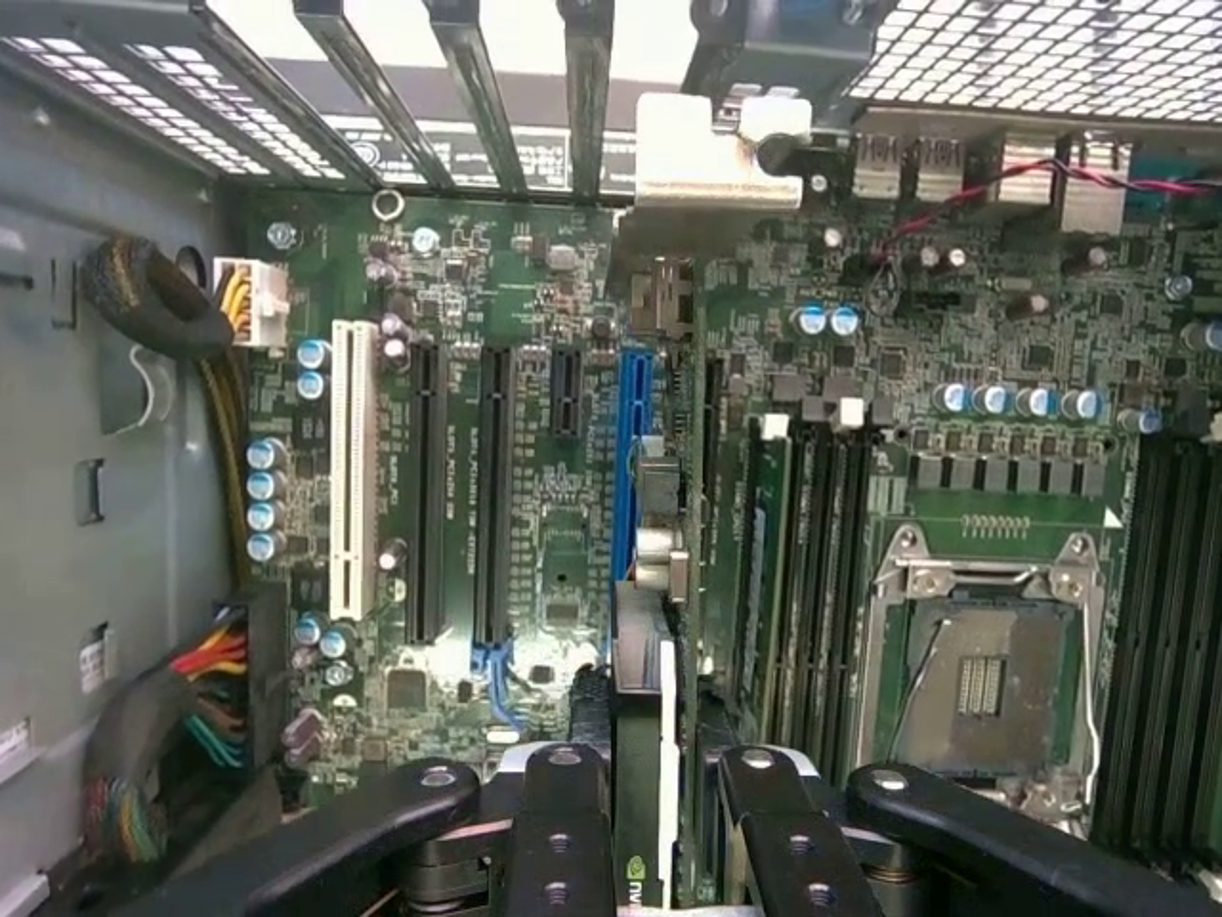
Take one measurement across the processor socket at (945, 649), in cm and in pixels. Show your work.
Actual size ≈ 7.1 cm
Endpoints: (865, 644), (1080, 659)
Apparent size = √((1080 - 865)² + (659 - 644)²) = 216 px
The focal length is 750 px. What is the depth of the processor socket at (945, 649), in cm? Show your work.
Distance from the camera = focal length · actual size / apparent size = 750 · 7.1 / 216 = 24.7 cm
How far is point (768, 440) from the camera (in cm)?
21.1
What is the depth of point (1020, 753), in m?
0.242
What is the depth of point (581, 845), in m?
0.083
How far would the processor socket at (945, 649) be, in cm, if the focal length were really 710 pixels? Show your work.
Distance from the camera = focal length · actual size / apparent size = 710 · 7.1 / 216 = 23.3 cm
